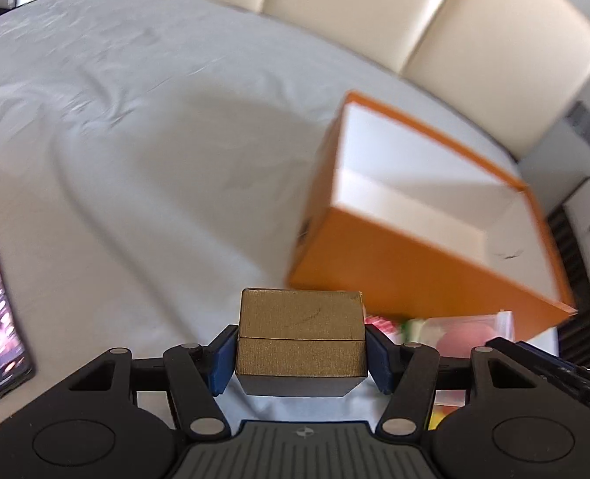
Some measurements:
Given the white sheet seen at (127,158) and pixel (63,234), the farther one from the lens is the white sheet seen at (127,158).
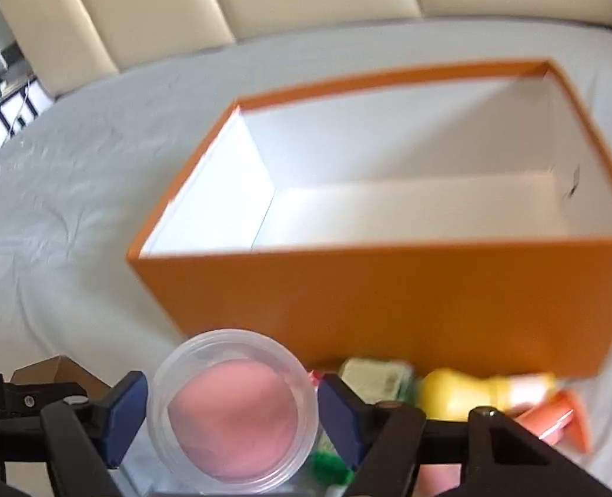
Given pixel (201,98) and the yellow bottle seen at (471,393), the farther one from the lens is pixel (201,98).
